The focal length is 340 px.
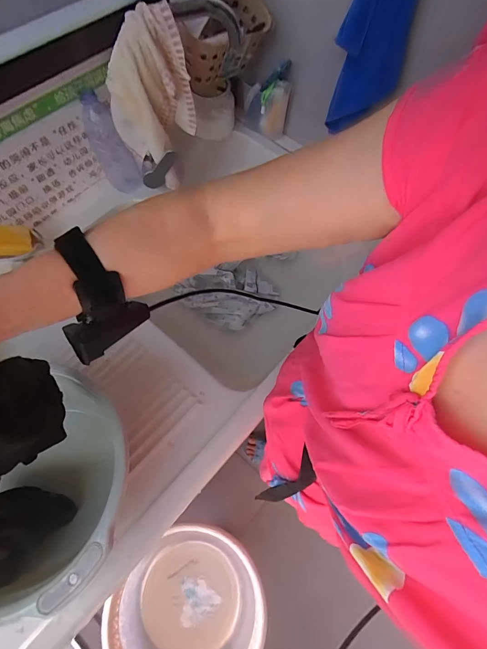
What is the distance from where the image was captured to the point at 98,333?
0.306m

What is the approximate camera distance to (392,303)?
224 millimetres

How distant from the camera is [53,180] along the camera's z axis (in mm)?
710

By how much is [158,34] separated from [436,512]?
0.703 metres

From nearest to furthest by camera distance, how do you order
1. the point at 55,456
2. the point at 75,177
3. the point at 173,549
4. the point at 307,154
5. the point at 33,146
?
1. the point at 307,154
2. the point at 55,456
3. the point at 33,146
4. the point at 75,177
5. the point at 173,549

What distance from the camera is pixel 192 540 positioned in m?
0.951

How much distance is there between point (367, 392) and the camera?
0.794 ft

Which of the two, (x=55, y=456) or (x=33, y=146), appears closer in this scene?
(x=55, y=456)

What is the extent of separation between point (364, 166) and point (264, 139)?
723mm

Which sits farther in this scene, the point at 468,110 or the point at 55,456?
the point at 55,456

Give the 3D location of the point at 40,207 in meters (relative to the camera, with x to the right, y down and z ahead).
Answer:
(-0.434, -0.251, 0.725)

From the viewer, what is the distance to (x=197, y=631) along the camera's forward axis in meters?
0.870

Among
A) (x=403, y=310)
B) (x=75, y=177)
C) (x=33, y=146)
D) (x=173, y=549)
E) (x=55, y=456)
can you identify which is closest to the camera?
(x=403, y=310)

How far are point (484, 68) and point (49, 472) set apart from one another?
665 millimetres

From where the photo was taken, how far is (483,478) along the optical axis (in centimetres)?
16.6

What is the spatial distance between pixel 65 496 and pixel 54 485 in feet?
0.093

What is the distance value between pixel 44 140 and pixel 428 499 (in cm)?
79.7

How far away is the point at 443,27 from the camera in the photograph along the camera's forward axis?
606mm

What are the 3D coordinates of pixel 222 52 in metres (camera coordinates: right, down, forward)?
(-0.040, -0.508, 0.636)

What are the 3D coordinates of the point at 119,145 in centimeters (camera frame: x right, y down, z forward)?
(-26.1, -37.5, 71.4)

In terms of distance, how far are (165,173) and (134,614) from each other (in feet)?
3.470

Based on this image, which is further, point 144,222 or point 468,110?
point 144,222

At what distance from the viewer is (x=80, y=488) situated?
54.9 cm
